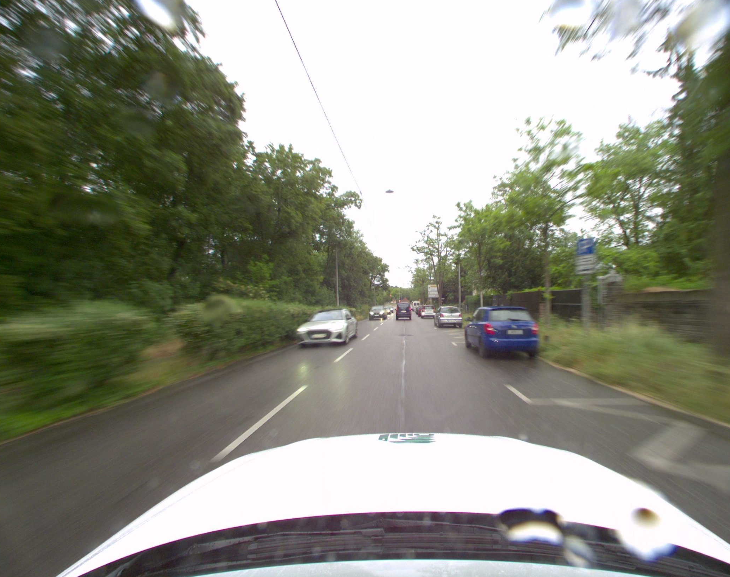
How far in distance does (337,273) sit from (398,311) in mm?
20458

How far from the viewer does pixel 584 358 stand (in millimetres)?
7188

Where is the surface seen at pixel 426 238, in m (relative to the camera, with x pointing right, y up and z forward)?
(9.43, 7.35, 50.73)

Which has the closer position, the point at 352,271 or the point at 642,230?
the point at 642,230

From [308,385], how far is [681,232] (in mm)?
22228

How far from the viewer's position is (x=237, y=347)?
35.7 ft

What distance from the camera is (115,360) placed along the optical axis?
252 inches

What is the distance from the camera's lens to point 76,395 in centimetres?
613

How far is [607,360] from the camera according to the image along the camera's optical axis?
6642mm

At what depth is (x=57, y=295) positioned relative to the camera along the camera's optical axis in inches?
645

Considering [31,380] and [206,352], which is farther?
[206,352]

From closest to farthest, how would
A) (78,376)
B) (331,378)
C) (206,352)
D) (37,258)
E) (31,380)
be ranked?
1. (31,380)
2. (78,376)
3. (331,378)
4. (206,352)
5. (37,258)

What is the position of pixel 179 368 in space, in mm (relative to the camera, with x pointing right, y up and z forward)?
(-4377, -1924, 8655)

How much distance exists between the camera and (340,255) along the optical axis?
59.7 m

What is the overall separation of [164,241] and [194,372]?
48.1 ft

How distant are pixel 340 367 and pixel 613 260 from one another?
16645 mm

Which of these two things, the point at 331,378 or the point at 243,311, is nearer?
the point at 331,378

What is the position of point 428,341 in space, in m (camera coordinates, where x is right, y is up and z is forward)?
(2.63, -2.17, 13.71)

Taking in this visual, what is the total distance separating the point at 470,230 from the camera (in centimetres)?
1944

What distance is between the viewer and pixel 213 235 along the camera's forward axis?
2655cm

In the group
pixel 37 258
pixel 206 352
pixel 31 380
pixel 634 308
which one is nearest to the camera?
pixel 31 380

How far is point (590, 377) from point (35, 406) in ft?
30.8

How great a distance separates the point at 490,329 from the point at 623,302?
662 cm
